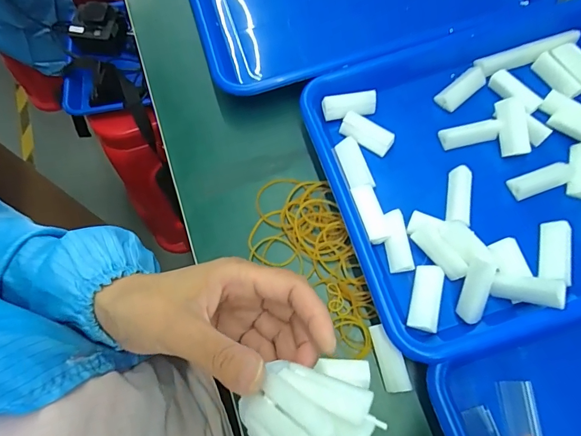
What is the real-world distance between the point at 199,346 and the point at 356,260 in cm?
14.8

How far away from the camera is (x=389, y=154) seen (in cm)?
34.6

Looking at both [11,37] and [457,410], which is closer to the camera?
[457,410]

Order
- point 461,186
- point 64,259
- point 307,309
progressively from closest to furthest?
point 307,309, point 64,259, point 461,186

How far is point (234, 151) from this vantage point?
1.199 feet

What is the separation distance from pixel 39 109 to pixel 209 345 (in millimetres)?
1361

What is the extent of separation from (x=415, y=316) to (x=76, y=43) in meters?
0.771

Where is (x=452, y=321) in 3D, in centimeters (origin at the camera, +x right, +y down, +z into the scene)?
(11.7, 7.5, 29.0)

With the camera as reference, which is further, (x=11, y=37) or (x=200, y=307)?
(x=11, y=37)

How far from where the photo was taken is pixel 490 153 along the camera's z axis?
33.8 cm

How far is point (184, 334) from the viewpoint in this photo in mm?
207

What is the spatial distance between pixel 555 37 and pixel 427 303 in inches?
10.66

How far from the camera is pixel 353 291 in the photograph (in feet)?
1.004

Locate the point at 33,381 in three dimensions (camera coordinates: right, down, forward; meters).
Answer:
(-0.130, 0.082, 0.203)

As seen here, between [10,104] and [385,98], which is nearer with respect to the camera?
[385,98]

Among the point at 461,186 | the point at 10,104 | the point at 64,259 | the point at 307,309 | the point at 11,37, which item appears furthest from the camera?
the point at 10,104

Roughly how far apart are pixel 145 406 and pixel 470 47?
39.7 cm

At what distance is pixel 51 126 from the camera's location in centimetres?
129.7

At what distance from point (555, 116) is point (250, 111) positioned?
0.262 metres

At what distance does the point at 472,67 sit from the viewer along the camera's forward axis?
1.172 feet

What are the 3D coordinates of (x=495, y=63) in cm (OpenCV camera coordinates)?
(18.0, -13.6, 35.4)

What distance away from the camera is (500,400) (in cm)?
27.7

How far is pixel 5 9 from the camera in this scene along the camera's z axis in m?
0.906
